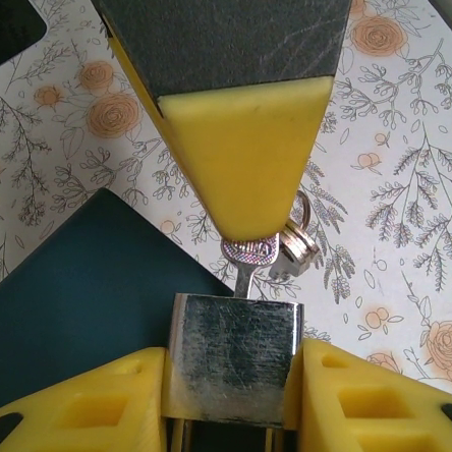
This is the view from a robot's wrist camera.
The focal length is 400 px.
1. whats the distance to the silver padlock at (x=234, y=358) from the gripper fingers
1.2 cm
